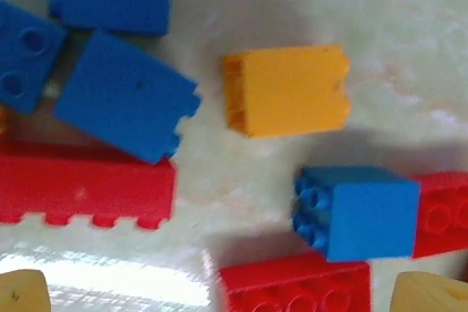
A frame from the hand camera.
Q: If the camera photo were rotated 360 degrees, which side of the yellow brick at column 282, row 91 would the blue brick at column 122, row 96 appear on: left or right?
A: left
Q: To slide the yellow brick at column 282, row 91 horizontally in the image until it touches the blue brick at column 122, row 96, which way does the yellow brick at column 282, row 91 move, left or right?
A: left
